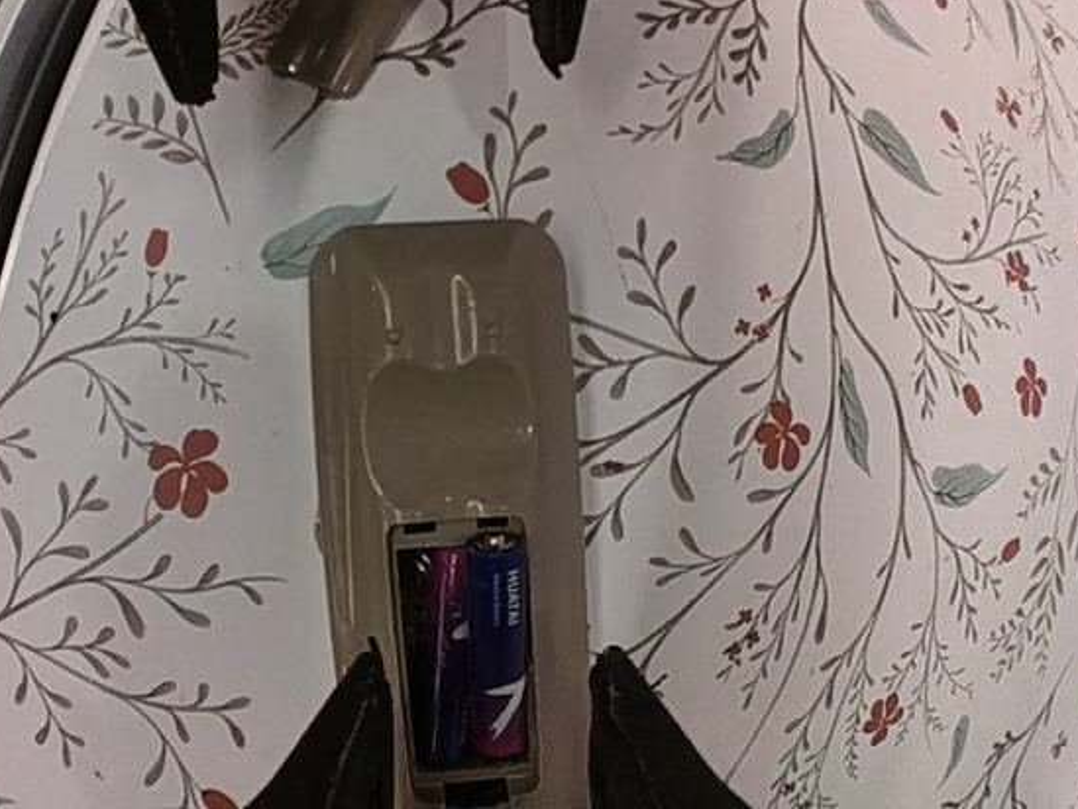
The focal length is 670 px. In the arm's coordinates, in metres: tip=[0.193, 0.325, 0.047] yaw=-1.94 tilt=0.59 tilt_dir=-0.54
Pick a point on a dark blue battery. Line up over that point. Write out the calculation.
Dark blue battery: pixel (497, 552)
Going straight down, the gripper lands at: (480, 650)
Offset right in the picture ≈ 0.004 m
Offset up in the picture ≈ 0.018 m
Picture right, in the arm's axes = (cos(yaw), sin(yaw)) = (cos(-1.94), sin(-1.94)) = (-0.361, -0.933)
Picture up, in the arm's axes = (-sin(yaw), cos(yaw)) = (0.933, -0.361)
Move = offset right · picture right + offset up · picture up = 0.004 · (-0.361, -0.933) + 0.018 · (0.933, -0.361) = (0.015, -0.010) m
Goal = tip + move = (0.193, 0.325) + (0.015, -0.010) = (0.208, 0.315) m
Distance to move = √(0.015² + (-0.010)²) = 0.018 m
Already lined up (within 0.02 m)? 0.018 < 0.02, so yes
